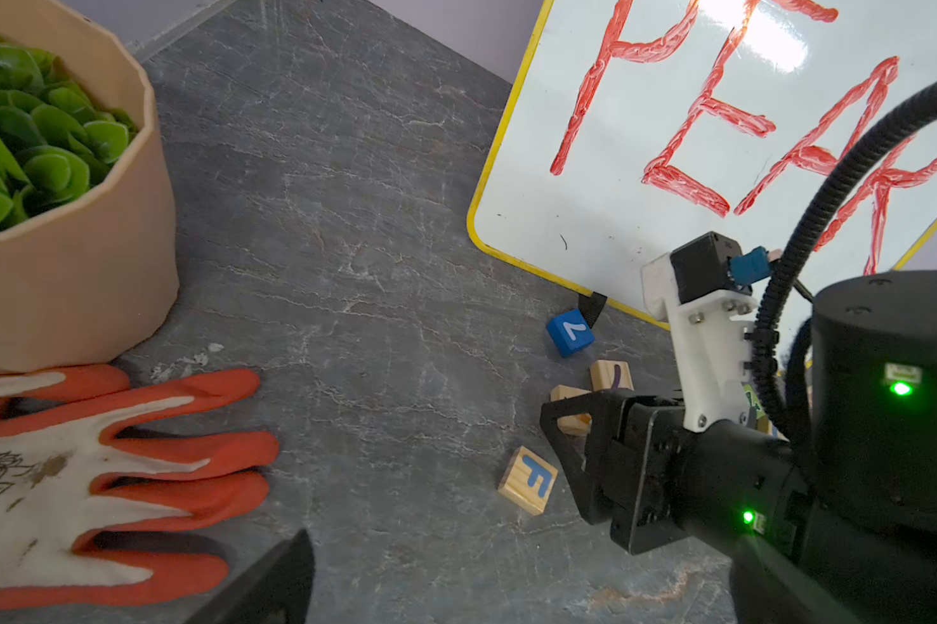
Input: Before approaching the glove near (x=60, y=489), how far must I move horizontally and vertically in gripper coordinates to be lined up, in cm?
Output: 20.1 to the left; 6.0 down
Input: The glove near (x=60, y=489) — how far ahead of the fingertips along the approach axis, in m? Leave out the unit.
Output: 0.077
